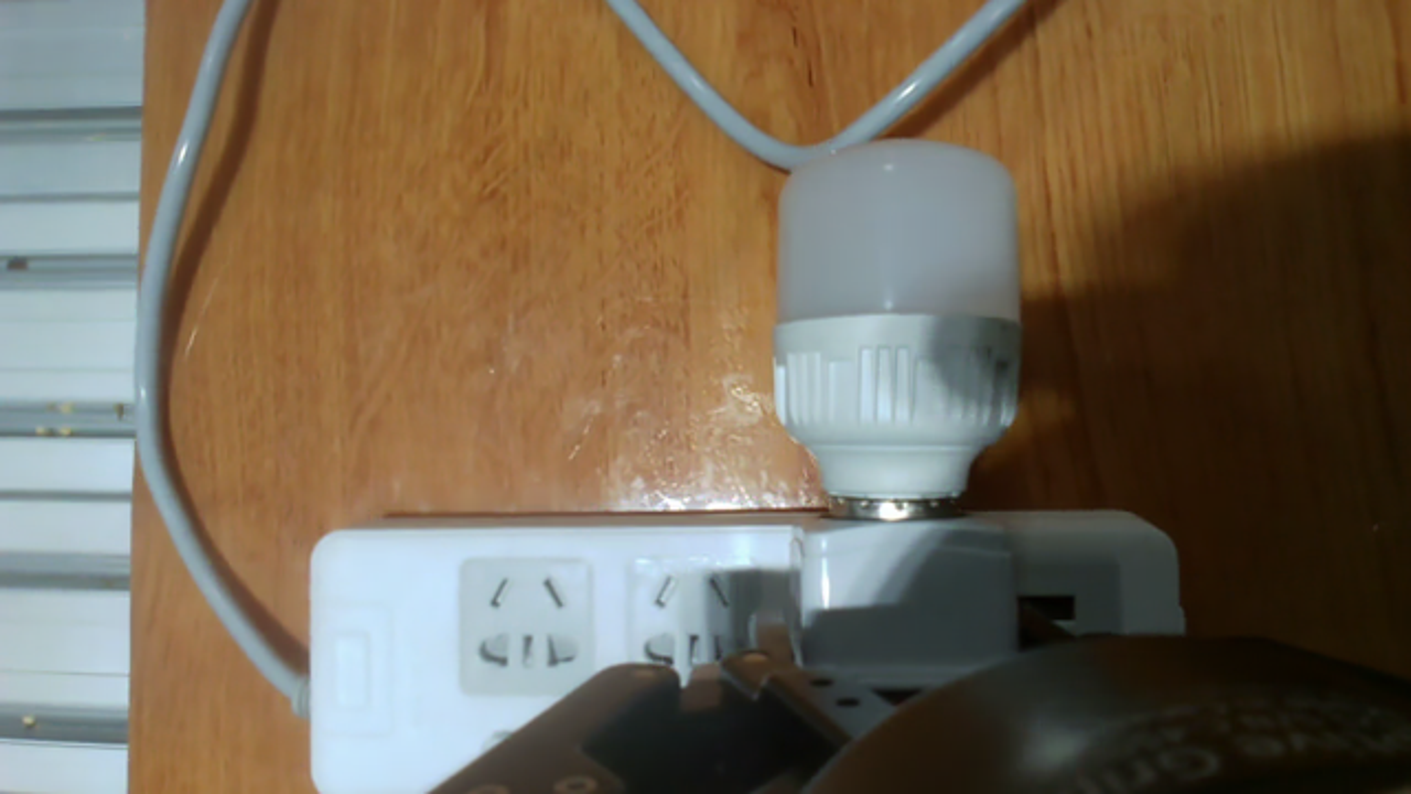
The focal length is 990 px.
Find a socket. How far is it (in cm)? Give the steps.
Pixel: (525, 596)
Edges: (528, 559), (528, 693)
Apparent span = 693 - 559 = 134 px
Physical span ~ 3.3 cm
Distance = focal length * physical span / apparent span = 990 * 3.3 / 134 = 24.4 cm
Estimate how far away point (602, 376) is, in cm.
28.3
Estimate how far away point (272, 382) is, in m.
0.292
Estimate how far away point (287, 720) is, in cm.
28.8
